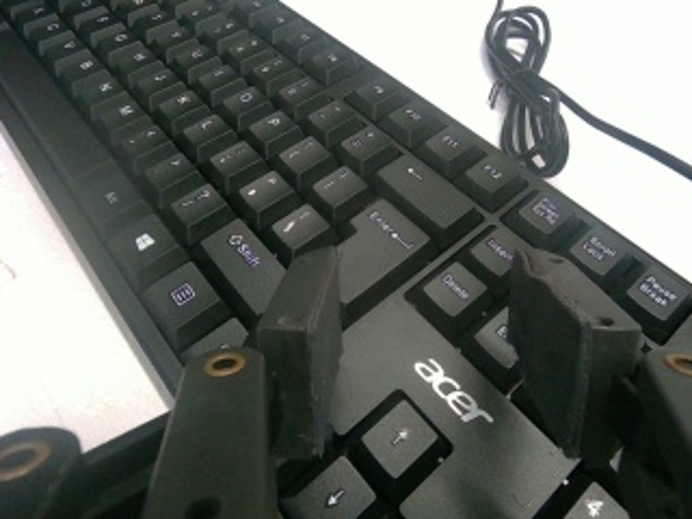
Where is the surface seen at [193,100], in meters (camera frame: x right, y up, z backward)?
(-0.057, 0.060, -0.181)

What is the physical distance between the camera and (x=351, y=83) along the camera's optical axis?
18.6 cm

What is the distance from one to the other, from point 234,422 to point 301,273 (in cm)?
3.5

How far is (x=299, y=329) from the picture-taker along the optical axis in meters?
0.072

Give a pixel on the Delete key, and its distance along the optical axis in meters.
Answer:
[457,288], 0.128 meters

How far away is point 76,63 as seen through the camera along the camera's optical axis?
20.1cm

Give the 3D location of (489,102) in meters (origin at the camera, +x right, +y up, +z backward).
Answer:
(0.066, 0.072, -0.209)

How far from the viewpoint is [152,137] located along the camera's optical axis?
171 mm

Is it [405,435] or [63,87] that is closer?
[405,435]

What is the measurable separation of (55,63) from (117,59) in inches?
0.96

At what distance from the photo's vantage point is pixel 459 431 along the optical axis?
0.111 meters

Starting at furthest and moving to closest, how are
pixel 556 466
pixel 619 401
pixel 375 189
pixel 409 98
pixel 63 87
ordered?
pixel 63 87, pixel 409 98, pixel 375 189, pixel 556 466, pixel 619 401

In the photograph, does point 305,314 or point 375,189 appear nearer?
point 305,314

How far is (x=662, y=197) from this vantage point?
0.172 m

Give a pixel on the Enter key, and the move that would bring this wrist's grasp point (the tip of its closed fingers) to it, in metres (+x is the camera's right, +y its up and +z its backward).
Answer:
(388, 243), offset (-0.005, 0.011, -0.027)

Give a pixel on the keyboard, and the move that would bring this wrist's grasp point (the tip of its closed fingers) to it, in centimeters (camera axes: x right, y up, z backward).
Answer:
(254, 130), offset (-5.0, 5.2, -5.7)

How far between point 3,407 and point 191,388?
0.350 feet

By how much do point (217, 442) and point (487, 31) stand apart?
240 mm

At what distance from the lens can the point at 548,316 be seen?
0.079m

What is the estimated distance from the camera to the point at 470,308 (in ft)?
0.411
